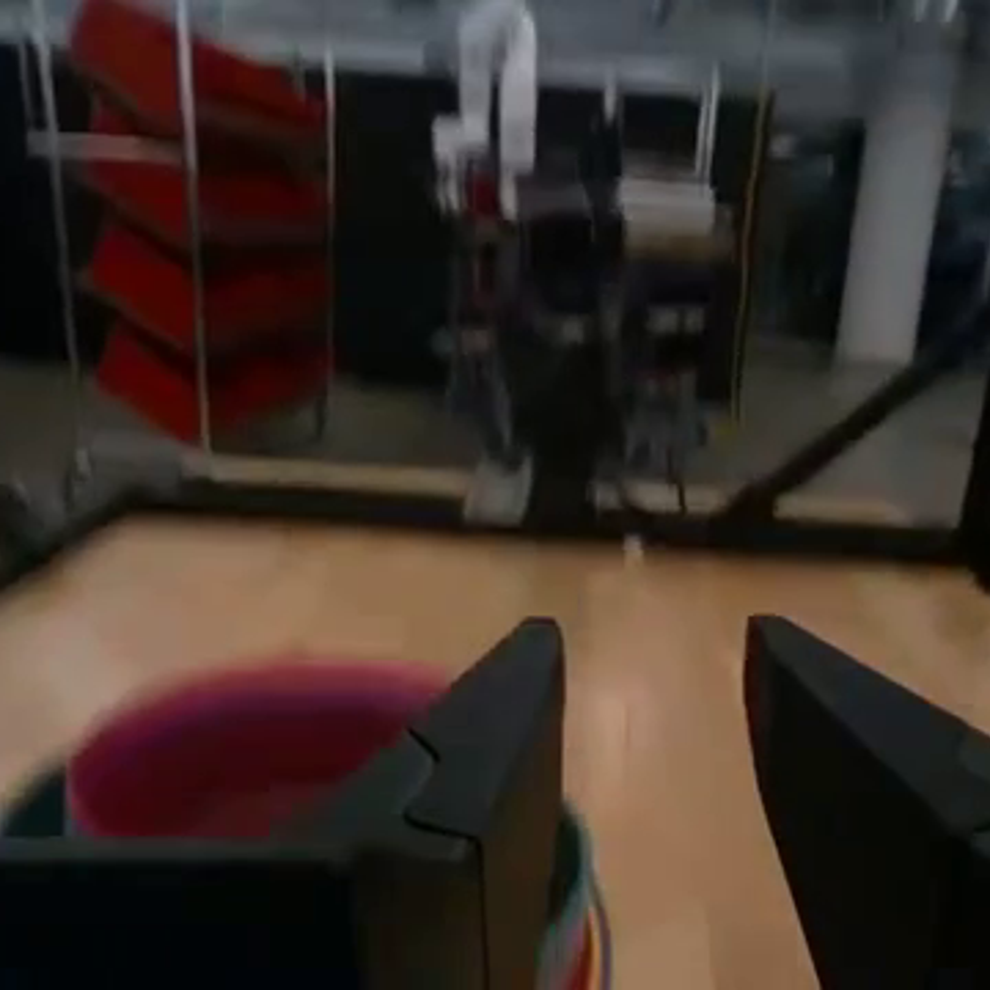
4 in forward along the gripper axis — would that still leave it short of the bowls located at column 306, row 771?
yes

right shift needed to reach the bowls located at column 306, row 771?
no

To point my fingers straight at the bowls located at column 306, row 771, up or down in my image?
down

